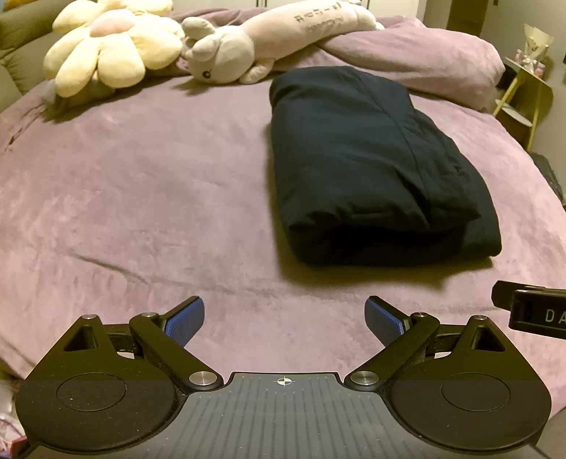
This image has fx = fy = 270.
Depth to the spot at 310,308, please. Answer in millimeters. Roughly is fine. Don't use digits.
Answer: Two hundred fifty-eight millimetres.
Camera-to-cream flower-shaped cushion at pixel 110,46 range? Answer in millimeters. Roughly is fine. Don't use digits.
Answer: Five hundred twenty-two millimetres.
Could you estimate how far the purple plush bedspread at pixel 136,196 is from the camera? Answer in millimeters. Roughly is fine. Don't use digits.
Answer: Three hundred forty-nine millimetres.
